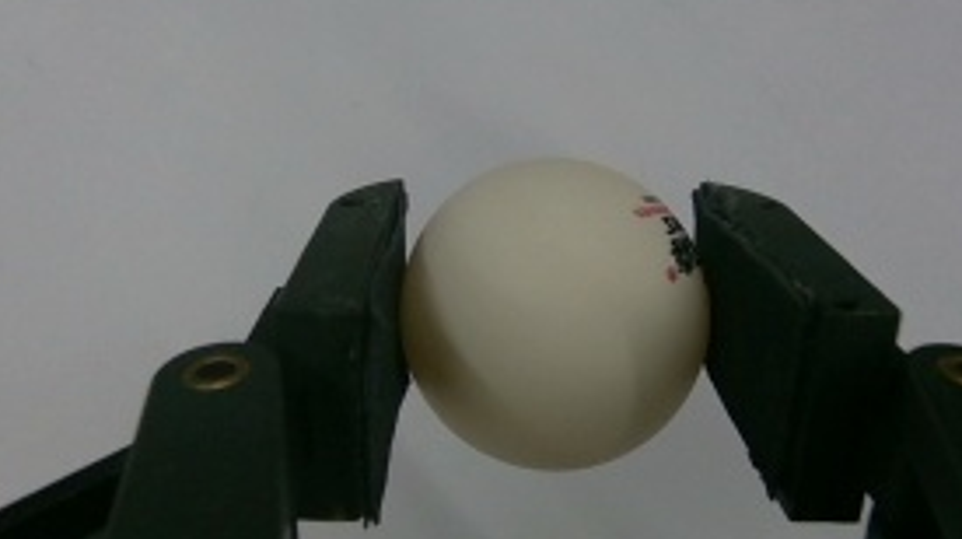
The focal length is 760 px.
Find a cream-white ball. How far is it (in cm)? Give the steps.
Location: (557, 309)
Opposite edges: (482, 176), (621, 454)
Apparent span = sqrt((621 - 482)**2 + (454 - 176)**2) = 311 px
True span ~ 3.8 cm
Distance = focal length * true span / apparent span = 760 * 3.8 / 311 = 9.3 cm
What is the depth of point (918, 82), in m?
0.238
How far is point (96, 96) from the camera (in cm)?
20.8
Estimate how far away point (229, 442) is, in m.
0.061
